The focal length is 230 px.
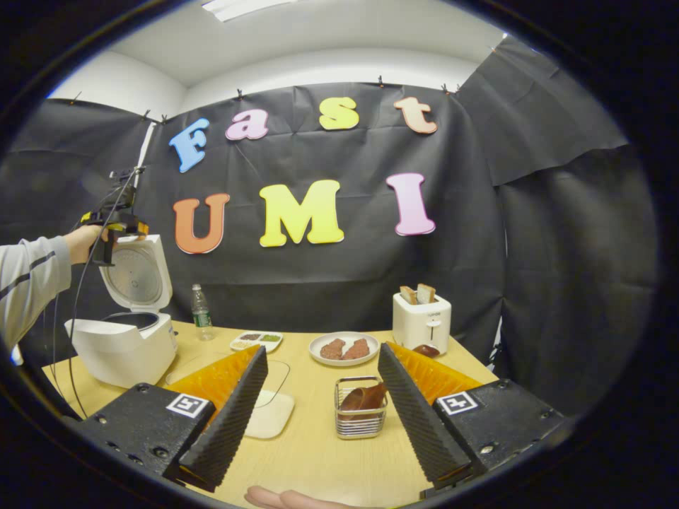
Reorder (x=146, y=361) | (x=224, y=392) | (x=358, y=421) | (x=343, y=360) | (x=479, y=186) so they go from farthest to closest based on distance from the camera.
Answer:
(x=479, y=186)
(x=343, y=360)
(x=146, y=361)
(x=358, y=421)
(x=224, y=392)

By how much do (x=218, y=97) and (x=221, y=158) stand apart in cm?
61.4

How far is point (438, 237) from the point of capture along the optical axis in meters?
0.90

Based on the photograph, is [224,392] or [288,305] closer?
[224,392]

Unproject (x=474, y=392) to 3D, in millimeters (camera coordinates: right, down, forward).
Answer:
(61, 67, 69)

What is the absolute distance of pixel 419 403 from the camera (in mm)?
74

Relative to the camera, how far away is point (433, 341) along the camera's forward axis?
1.657ft

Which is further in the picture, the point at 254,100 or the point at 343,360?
the point at 254,100

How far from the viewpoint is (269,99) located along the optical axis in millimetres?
937

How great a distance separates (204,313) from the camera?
645 millimetres

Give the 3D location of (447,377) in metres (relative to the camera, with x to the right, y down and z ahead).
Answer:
(0.059, 0.072, 0.093)

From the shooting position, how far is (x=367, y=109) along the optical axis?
94.3cm

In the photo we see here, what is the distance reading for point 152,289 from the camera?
18.84 inches

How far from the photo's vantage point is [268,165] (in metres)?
0.94

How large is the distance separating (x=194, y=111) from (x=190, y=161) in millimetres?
458

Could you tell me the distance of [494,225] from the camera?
0.87 meters

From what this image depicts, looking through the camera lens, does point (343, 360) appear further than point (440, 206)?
No

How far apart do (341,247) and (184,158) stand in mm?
982

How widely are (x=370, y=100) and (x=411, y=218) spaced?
0.77 metres

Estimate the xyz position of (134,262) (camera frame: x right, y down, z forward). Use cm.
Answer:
(-58.4, 2.3, 45.2)

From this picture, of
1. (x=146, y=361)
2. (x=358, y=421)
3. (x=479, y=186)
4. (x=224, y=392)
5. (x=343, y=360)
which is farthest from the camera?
(x=479, y=186)

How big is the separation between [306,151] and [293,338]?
89.7 centimetres

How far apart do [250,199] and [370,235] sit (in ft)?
1.81
